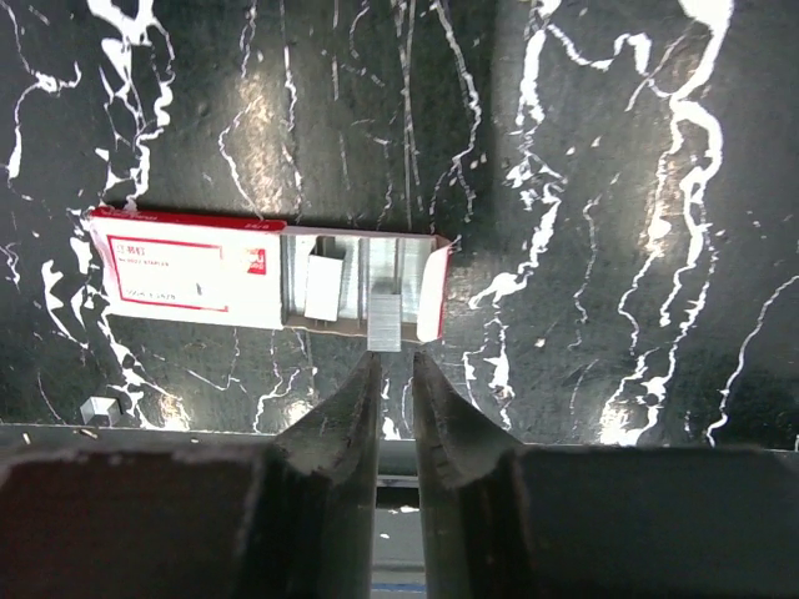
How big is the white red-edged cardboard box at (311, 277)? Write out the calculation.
Actual size ~ 12.2 cm
Opposite edges: (102, 259), (444, 289)
Apparent size = sqrt((444 - 102)**2 + (289 - 259)**2) = 343 px
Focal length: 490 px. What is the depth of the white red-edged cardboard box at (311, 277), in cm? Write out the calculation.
Distance from the camera = focal length * actual size / apparent size = 490 * 12.2 / 343 = 17.4 cm
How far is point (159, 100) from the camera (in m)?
0.159
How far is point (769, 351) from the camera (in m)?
0.191
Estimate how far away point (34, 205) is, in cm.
17.8
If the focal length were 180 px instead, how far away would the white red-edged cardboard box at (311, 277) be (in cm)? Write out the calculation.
Distance from the camera = focal length * actual size / apparent size = 180 * 12.2 / 343 = 6.4 cm
